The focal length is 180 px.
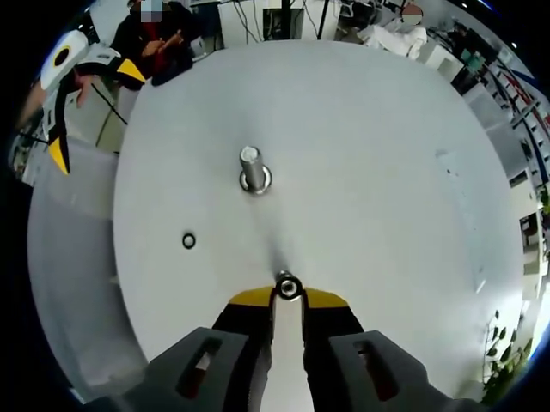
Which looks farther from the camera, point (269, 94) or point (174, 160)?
point (269, 94)

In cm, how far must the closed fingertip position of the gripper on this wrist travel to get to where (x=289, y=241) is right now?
7.3

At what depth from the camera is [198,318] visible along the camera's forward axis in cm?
16.5

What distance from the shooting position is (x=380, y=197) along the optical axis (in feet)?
0.688

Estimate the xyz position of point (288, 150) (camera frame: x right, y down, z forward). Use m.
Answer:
(0.009, -0.076, 0.223)

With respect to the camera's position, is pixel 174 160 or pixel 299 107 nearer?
pixel 174 160

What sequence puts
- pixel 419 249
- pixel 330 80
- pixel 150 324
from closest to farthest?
pixel 150 324 < pixel 419 249 < pixel 330 80

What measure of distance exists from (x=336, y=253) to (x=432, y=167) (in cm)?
24.0

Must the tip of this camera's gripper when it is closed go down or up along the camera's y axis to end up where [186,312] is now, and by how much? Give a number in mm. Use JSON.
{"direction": "down", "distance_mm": 56}

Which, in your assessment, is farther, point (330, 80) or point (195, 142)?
point (330, 80)

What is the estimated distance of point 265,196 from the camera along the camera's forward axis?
20.5cm

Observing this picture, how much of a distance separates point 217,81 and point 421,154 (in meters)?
0.393

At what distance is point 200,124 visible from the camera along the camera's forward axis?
23.5 cm

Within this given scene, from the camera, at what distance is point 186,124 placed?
23.6 cm

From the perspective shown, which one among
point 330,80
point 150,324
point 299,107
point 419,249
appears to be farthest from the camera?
point 330,80

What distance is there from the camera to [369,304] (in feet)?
0.571

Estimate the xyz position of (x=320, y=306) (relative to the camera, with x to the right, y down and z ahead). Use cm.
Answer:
(2.0, 5.1, 8.5)

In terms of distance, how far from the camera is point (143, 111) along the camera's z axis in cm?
25.2

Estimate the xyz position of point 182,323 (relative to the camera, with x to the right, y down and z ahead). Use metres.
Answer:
(-0.116, 0.132, 0.161)

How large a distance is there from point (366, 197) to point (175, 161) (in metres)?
0.257

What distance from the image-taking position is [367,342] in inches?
2.04

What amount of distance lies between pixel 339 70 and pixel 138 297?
1.734ft

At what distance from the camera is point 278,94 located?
0.254m

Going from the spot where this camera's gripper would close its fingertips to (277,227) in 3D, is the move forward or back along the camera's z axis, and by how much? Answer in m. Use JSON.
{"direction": "forward", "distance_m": 0.070}

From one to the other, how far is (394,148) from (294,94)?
18.1 cm

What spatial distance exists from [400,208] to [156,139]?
1.243ft

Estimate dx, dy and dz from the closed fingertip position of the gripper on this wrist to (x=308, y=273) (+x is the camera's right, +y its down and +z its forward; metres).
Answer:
(0.024, 0.004, 0.058)
